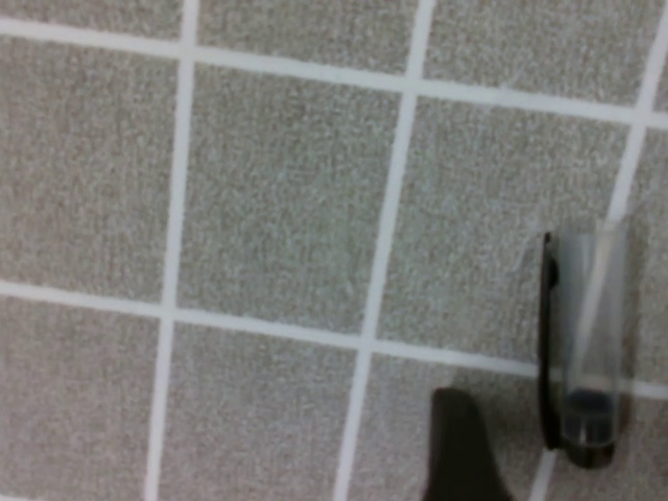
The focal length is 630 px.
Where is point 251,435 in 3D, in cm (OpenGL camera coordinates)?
(-1.6, -3.5, -12.9)

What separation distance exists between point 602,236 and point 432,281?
3.1 cm

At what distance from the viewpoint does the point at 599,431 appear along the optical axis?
0.384 feet

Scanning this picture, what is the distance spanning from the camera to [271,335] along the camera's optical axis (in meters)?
0.12

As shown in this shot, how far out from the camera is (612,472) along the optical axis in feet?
0.41

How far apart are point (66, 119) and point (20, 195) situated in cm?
1.7

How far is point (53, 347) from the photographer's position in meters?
0.13

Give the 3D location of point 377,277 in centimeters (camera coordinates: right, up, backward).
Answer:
(0.9, -0.2, -11.8)

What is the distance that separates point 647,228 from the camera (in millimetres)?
113

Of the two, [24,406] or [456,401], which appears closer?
[456,401]

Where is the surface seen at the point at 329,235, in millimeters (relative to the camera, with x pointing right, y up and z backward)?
(0, 5, -117)

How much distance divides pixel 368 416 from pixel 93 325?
0.187ft

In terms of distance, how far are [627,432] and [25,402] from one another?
120 mm

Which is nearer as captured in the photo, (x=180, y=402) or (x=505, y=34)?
(x=505, y=34)

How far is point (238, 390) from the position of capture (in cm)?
12.6

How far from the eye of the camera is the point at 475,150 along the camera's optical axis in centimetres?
11.1

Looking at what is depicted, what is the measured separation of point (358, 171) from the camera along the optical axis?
4.45 inches

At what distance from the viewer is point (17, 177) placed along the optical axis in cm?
11.7

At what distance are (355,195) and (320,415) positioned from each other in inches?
1.77

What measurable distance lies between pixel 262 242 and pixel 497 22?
55mm
